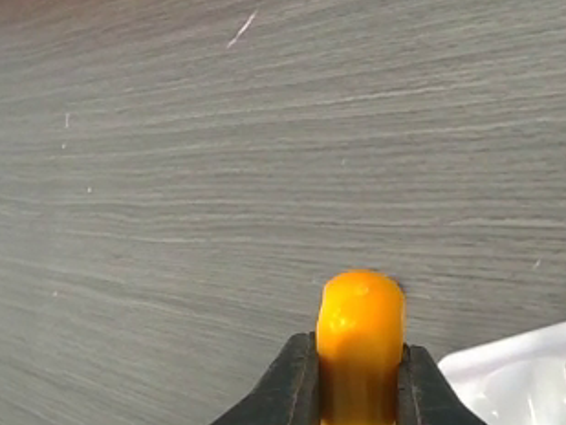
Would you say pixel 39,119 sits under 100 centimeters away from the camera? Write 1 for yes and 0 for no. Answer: 1
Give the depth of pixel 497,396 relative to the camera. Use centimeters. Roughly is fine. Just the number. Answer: 21
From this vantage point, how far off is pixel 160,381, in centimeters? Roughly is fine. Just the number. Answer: 38
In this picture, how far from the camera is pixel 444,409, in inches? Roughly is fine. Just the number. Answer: 4
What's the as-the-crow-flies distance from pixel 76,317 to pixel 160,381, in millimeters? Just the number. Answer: 103
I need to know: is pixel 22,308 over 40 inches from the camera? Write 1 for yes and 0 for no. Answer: 0
